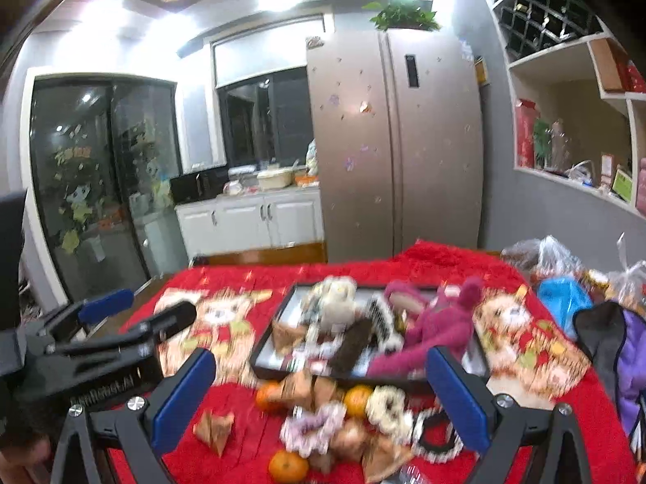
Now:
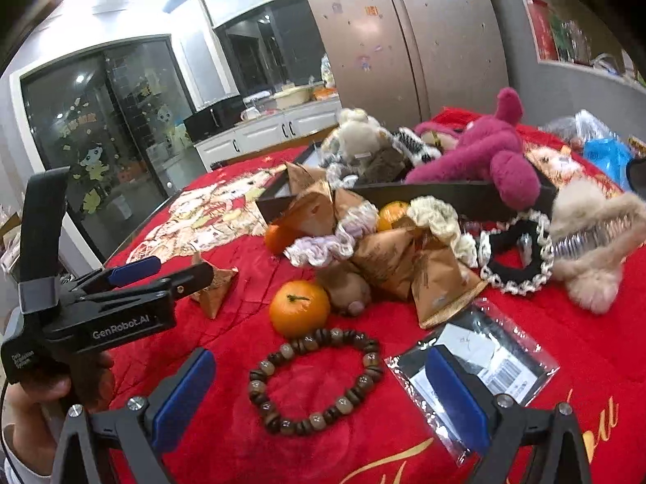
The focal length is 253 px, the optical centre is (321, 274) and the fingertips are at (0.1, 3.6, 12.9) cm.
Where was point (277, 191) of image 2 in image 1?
[262, 346]
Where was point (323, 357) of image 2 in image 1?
out of view
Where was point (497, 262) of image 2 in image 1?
[426, 438]
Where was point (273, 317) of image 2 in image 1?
[271, 471]
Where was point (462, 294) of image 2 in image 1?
[396, 462]
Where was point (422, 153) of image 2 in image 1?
[387, 344]
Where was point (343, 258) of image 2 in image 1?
[321, 454]
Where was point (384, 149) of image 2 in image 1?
[357, 324]
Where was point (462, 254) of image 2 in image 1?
[399, 440]
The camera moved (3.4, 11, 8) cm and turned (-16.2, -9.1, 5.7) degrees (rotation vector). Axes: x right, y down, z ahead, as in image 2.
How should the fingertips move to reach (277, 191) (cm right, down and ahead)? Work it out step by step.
Same point in image 1: (262, 346)
Lens distortion: too large to triangulate
Depth by eye ≈ 29.6 cm
Right of the camera ≈ -5.4 cm
Down from the camera ≈ -10.2 cm
From the fingertips = (right, down, depth) − fingertips = (-5.4, -10.2, 29.6) − (0.1, 3.6, 12.9) = (-5.5, -13.8, 16.7) cm
Between the fingers? no
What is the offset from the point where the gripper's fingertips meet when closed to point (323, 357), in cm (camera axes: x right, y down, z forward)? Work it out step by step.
Same point in image 1: out of view, so can't triangulate
Depth by eye ≈ 14.8 cm
Right of the camera ≈ 0.1 cm
Down from the camera ≈ 5.1 cm
From the fingertips = (right, down, depth) − fingertips = (0.1, 5.1, 14.8) − (0.1, 3.6, 12.9) = (0.0, 1.5, 1.9) cm
Between the fingers? no
